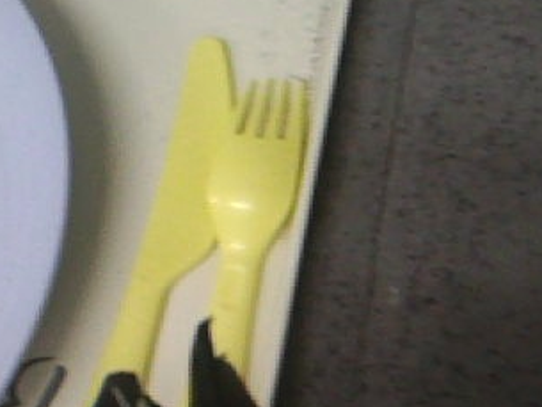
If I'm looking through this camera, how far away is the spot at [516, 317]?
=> approx. 9.5in
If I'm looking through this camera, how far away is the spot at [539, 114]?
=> approx. 10.2in
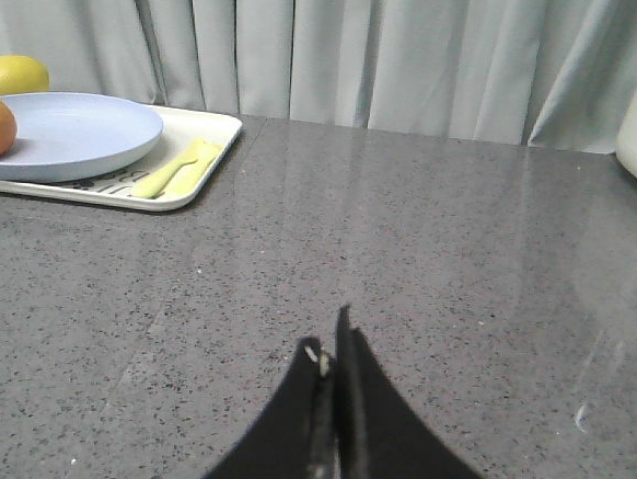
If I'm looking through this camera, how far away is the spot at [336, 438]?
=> approx. 4.1in
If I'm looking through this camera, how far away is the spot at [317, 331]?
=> approx. 14.4in
